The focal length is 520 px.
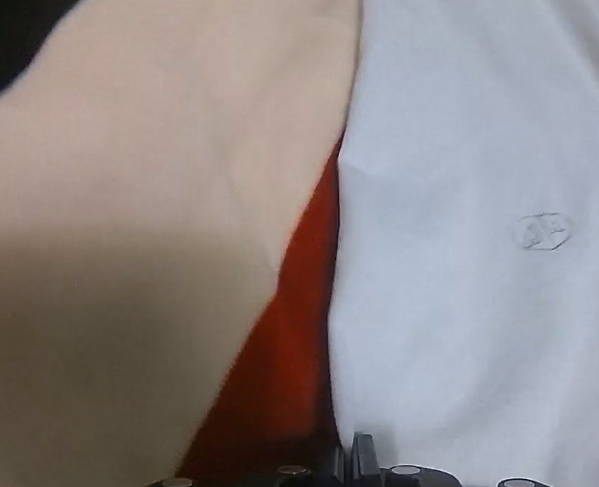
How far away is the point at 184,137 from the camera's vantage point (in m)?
0.182

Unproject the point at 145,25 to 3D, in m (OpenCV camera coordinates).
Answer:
(-0.063, -0.089, 0.192)

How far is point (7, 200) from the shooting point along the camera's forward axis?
15.6cm

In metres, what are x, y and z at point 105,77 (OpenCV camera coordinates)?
(-0.072, -0.064, 0.180)

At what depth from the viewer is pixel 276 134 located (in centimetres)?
19.6

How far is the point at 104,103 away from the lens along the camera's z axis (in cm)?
17.6

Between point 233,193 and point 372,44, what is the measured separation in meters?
0.100

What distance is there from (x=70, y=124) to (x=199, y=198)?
5.5 cm

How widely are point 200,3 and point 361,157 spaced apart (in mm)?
96

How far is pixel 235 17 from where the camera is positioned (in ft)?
0.681

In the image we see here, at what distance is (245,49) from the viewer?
0.203m

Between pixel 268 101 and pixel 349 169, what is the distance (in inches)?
1.64

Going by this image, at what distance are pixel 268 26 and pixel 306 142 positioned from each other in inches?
2.35

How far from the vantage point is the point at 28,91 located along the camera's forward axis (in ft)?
0.552

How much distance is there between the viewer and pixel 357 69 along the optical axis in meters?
0.219

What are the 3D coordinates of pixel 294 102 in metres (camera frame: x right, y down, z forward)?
(-0.003, -0.056, 0.203)

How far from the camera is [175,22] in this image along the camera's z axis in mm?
197
